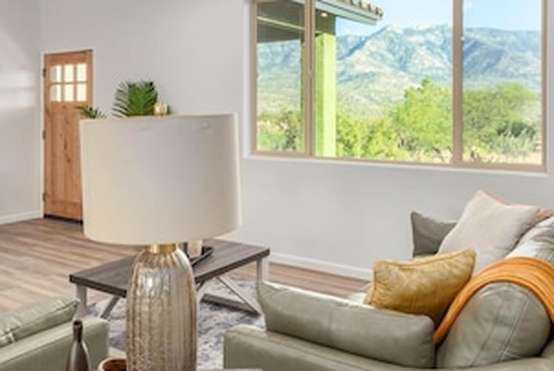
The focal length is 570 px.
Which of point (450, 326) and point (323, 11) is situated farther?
point (323, 11)

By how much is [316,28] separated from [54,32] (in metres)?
3.45

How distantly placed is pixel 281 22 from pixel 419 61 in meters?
1.29

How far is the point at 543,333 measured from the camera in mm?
1696

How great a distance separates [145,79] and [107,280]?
327cm

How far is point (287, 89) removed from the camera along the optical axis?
5.11 m

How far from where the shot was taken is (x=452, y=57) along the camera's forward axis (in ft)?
14.4

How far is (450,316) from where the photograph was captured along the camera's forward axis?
186 cm

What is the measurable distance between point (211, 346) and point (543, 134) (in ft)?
8.65

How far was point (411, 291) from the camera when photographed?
1902mm

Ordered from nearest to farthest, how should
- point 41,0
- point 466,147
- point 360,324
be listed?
point 360,324 → point 466,147 → point 41,0

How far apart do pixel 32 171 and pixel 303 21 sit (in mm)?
3921

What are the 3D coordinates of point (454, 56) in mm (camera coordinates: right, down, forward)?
(1301, -986, 4378)

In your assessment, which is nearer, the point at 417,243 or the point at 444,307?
the point at 444,307

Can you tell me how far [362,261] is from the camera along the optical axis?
15.6ft

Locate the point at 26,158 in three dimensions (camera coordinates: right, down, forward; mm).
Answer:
(-3083, -320, 6612)

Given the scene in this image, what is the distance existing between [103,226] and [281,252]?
13.1 feet

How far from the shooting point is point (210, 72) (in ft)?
17.6

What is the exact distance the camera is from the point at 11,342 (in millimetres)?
1647

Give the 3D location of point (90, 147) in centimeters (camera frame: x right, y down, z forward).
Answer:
(-40, -8, 118)

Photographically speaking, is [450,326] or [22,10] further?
[22,10]

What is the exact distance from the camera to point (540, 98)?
412cm

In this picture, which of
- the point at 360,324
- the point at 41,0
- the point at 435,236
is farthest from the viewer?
the point at 41,0
